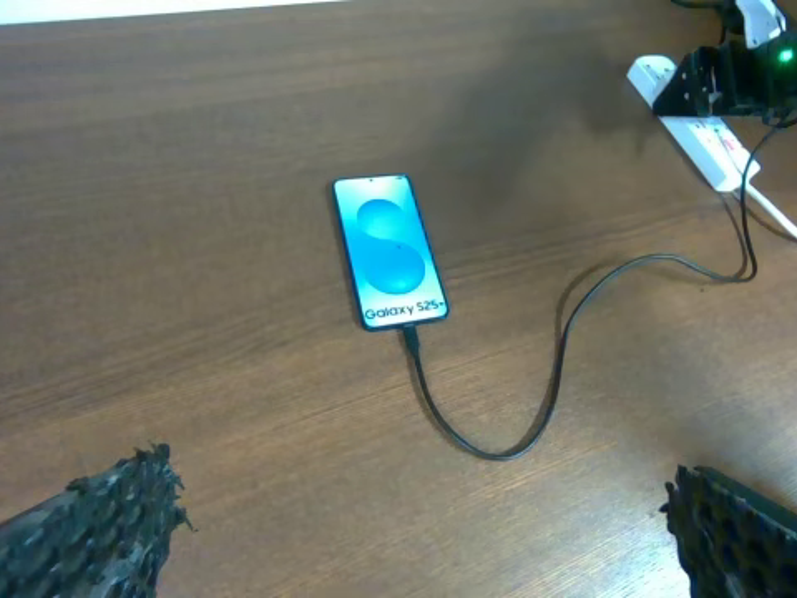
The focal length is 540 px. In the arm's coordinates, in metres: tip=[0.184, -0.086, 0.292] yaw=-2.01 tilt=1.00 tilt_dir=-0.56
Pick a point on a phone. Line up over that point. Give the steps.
Phone: at (400, 293)
Where the gripper would land: (341, 584)
Gap right in the image: about 0.029 m
Gap up in the image: about 0.223 m
Image right, in the arm's axes = (cos(yaw), sin(yaw)) = (cos(-2.01), sin(-2.01)) = (-0.425, -0.905)
Image up, in the arm's axes = (-sin(yaw), cos(yaw)) = (0.905, -0.425)
Move = gap right * image right + gap up * image up = 0.029 * (-0.425, -0.905) + 0.223 * (0.905, -0.425) = (0.189, -0.121) m
New position = tip + move = (0.184, -0.086) + (0.189, -0.121) = (0.373, -0.207) m
Distance to move = sqrt(0.189^2 + (-0.121)^2) = 0.224 m
Lined up before moving (within 0.02 m)? 0.224 >= 0.02, so no
